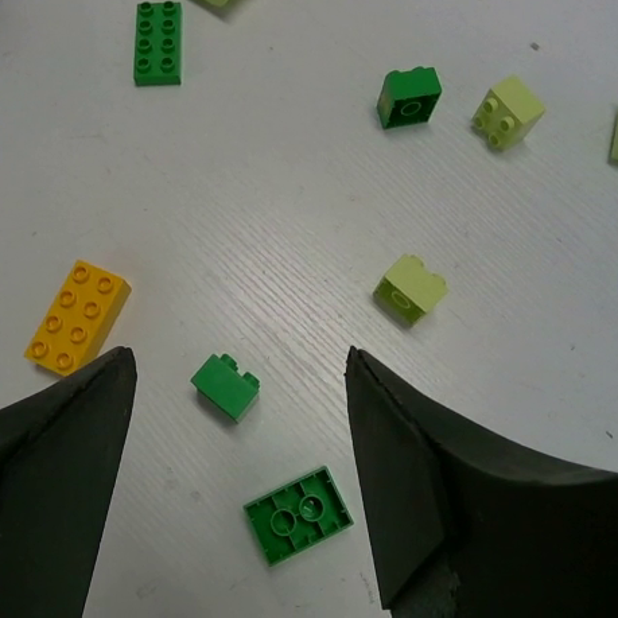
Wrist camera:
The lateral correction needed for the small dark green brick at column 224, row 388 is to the left.
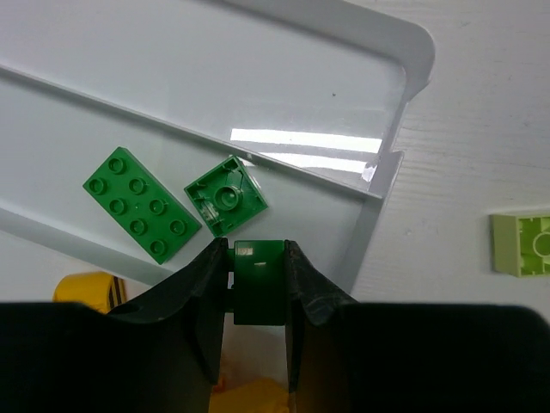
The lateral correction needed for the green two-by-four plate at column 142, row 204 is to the left.
